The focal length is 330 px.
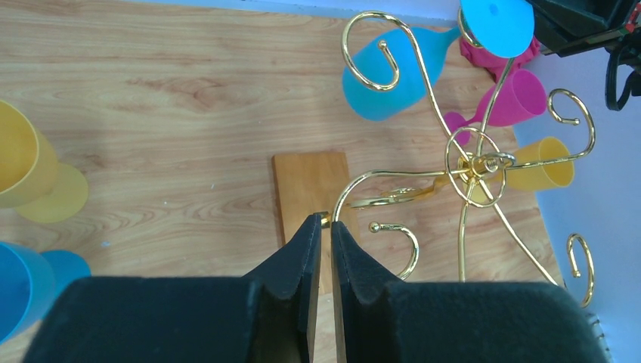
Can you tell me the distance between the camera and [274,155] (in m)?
0.490

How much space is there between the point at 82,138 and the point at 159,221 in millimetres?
143

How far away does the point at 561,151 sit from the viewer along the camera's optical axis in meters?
0.535

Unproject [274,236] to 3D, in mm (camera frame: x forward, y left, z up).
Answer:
(478, 75, -75)

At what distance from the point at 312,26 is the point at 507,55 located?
447 mm

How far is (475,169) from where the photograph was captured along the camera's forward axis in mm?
218

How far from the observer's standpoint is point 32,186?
0.265 meters

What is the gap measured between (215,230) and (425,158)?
40.2 centimetres

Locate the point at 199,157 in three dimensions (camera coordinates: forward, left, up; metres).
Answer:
(0.462, 0.179, 0.039)

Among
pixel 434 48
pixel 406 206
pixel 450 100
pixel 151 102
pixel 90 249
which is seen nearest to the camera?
pixel 434 48

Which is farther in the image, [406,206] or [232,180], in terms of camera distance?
[406,206]

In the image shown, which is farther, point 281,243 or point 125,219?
point 281,243

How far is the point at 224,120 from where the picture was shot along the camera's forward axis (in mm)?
488

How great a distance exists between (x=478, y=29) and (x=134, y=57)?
45.2 centimetres

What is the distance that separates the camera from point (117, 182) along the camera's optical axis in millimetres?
414

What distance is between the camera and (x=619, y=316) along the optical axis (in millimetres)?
678

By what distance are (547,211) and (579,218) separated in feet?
0.213

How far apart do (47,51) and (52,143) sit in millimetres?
126

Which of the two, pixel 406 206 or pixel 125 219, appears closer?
pixel 125 219

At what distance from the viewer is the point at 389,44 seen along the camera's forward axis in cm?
30.5

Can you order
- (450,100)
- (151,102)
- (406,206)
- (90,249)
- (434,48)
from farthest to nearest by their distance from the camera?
(450,100), (406,206), (151,102), (90,249), (434,48)

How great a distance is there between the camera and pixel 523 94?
56.7cm

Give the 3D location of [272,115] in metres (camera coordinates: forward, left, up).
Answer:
(0.522, 0.086, 0.111)
